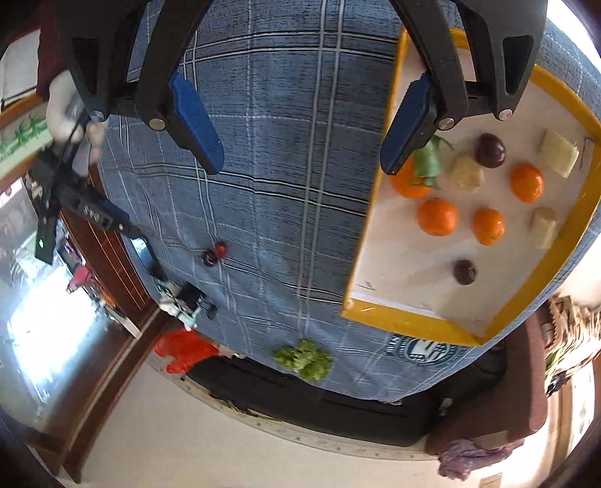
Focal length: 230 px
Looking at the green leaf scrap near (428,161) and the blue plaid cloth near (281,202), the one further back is the blue plaid cloth.
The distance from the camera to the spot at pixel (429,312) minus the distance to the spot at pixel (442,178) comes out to 0.10 m.
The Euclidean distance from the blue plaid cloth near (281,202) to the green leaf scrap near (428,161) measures 0.16 m.
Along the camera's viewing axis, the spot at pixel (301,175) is 0.23 m out.
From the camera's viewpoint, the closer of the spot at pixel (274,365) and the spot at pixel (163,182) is the spot at pixel (163,182).
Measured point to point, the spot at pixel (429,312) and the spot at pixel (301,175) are 0.25 m apart.
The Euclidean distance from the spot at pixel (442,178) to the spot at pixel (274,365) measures 0.65 m.
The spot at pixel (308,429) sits 1.19 m from the camera.
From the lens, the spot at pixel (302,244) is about 0.29 m away.
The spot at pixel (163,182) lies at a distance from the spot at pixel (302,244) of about 0.24 m.
